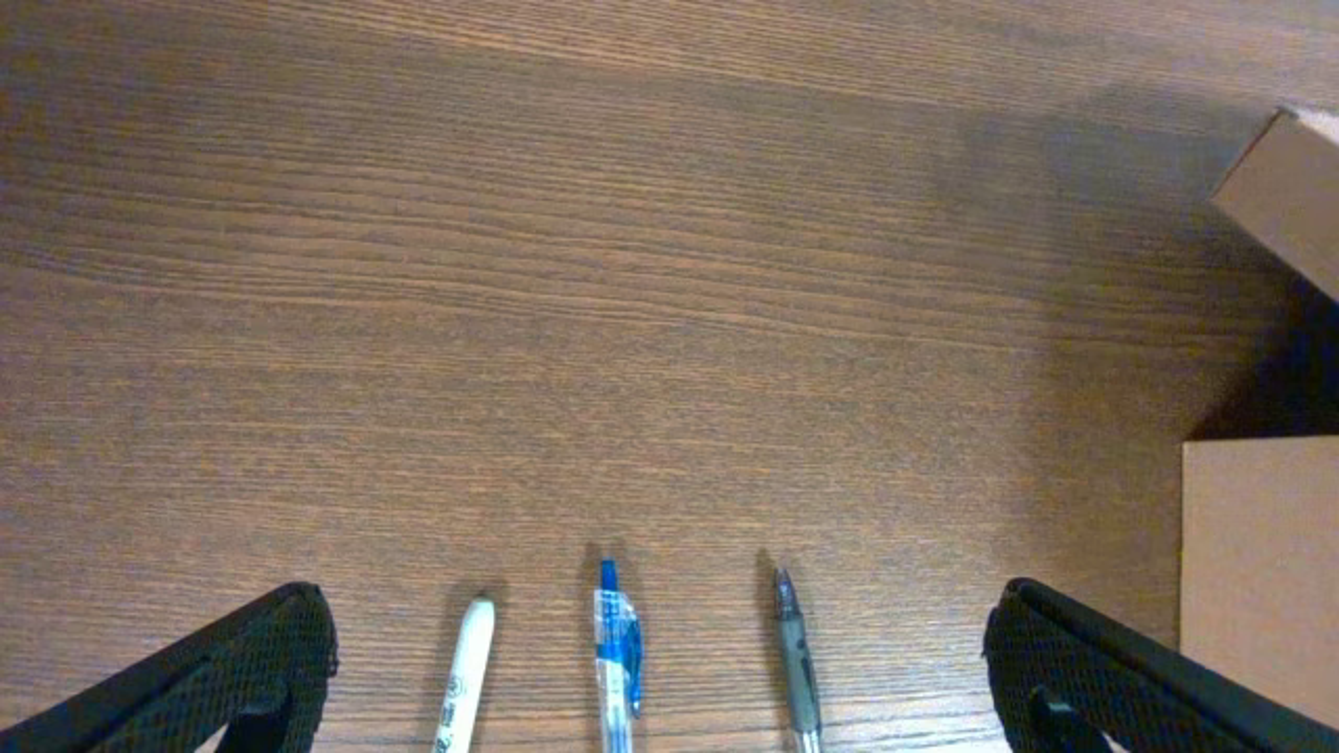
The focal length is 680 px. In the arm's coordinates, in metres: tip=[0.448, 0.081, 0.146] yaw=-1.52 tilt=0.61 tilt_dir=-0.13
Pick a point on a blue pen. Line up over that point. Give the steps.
Blue pen: at (616, 615)
Spot straight below the gripper: (614, 530)
Gap right in the image ≈ 0.002 m
Gap up in the image ≈ -0.029 m
Image right, in the arm's axes = (cos(yaw), sin(yaw)) = (cos(-1.52), sin(-1.52)) = (0.051, -0.999)
Image up, in the arm's axes = (-sin(yaw), cos(yaw)) = (0.999, 0.051)
Move = gap right × image right + gap up × image up = 0.002 × (0.051, -0.999) + (-0.029) × (0.999, 0.051) = (-0.029, -0.003) m
Goal = tip + move = (0.448, 0.081) + (-0.029, -0.003) = (0.419, 0.078) m
Distance to move = √((-0.029)² + (-0.003)²) = 0.029 m
Already lined up (within 0.02 m)? 0.029 ≥ 0.02, so no
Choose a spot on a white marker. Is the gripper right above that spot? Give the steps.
White marker: at (475, 626)
Spot straight below the gripper: (614, 530)
Gap right in the image ≈ -0.047 m
Gap up in the image ≈ -0.032 m
Image right, in the arm's axes = (cos(yaw), sin(yaw)) = (cos(-1.52), sin(-1.52)) = (0.051, -0.999)
Image up, in the arm's axes = (-sin(yaw), cos(yaw)) = (0.999, 0.051)
Move = gap right × image right + gap up × image up = -0.047 × (0.051, -0.999) + (-0.032) × (0.999, 0.051) = (-0.034, 0.045) m
Goal = tip + move = (0.448, 0.081) + (-0.034, 0.045) = (0.414, 0.126) m
Distance to move = √((-0.034)² + 0.045²) = 0.056 m
Lined up (within 0.02 m)? 0.056 ≥ 0.02, so no
